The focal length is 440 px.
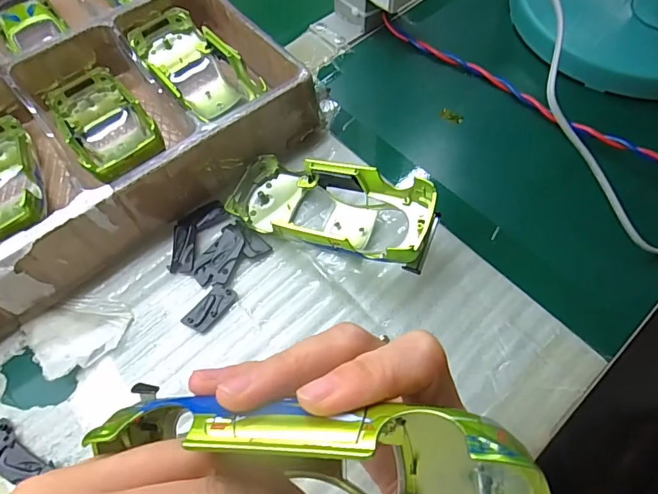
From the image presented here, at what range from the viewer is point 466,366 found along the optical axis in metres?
0.25

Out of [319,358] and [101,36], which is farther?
[101,36]

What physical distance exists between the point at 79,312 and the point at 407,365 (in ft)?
0.77

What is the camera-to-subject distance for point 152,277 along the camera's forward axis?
0.29m

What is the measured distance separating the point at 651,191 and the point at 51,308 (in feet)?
1.36

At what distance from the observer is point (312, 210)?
0.31 m

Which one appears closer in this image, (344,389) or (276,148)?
(344,389)

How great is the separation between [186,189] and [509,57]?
0.956 feet

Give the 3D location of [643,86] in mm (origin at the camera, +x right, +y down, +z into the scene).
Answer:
(251, -128, 353)

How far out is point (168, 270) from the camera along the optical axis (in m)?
0.29

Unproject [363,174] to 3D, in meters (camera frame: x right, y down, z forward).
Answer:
(0.022, -0.046, 0.279)

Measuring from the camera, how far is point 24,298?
0.26 meters

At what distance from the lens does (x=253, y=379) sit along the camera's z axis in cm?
13.1

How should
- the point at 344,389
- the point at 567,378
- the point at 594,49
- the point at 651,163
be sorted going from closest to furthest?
the point at 344,389 < the point at 567,378 < the point at 651,163 < the point at 594,49

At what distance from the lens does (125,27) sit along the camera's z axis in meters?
0.34

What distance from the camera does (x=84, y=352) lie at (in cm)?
26.0

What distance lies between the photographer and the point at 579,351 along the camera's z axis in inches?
10.12

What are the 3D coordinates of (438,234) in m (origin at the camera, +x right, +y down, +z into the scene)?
(0.071, -0.008, 0.287)

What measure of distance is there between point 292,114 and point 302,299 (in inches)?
5.08

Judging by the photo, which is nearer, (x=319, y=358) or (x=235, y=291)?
(x=319, y=358)

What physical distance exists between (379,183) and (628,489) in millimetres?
798

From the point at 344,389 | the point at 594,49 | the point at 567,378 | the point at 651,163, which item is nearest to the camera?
the point at 344,389

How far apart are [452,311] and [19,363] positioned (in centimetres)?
26.3
